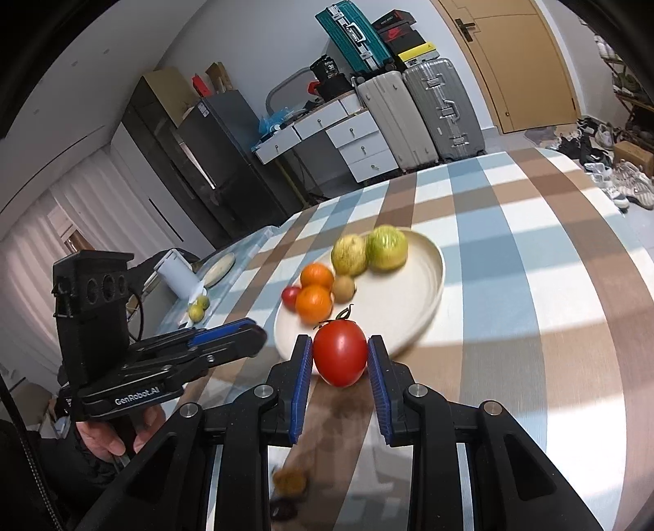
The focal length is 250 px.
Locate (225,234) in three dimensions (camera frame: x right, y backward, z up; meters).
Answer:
(-1.459, -2.972, 0.626)

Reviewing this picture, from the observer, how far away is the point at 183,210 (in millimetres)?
2863

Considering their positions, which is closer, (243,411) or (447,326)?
(243,411)

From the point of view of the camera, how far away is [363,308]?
27.1 cm

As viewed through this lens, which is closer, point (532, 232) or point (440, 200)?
point (532, 232)

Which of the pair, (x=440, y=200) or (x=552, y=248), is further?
(x=440, y=200)

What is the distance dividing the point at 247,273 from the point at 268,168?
6.703 feet

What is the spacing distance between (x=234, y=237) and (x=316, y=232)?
2.795 metres

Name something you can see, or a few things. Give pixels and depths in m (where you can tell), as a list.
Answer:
- brown longan-like fruit (290, 482): 0.141 m
- white jug (180, 274): 1.062 m
- plate (425, 302)
- dark fruit (284, 511)
- red tomato (340, 358): 0.111 m

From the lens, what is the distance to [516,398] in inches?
4.96

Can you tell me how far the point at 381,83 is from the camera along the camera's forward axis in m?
1.345

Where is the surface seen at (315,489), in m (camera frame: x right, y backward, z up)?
(-0.018, -0.145, -0.161)

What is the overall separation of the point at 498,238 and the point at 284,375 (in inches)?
10.49

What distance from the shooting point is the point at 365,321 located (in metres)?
0.257

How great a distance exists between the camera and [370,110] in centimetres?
152.1

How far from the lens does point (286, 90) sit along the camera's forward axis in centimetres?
192.2

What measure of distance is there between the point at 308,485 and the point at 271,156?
2283 millimetres

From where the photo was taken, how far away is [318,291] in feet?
0.911
